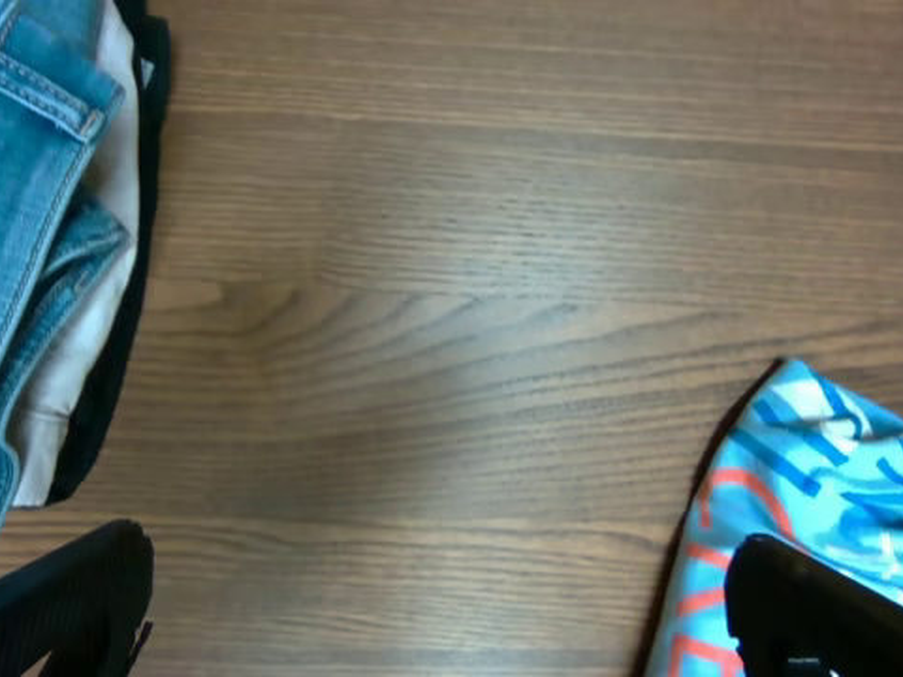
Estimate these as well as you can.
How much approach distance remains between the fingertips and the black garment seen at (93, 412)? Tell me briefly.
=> 17.6 centimetres.
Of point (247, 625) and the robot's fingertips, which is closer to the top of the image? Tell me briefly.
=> The robot's fingertips are nearer the top of the image than point (247, 625).
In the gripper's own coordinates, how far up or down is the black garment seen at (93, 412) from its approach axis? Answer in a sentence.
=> Move 8.8 centimetres down.
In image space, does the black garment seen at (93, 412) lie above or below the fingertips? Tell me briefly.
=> In the shot, the black garment seen at (93, 412) is above the fingertips.
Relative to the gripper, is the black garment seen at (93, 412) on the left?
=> Yes
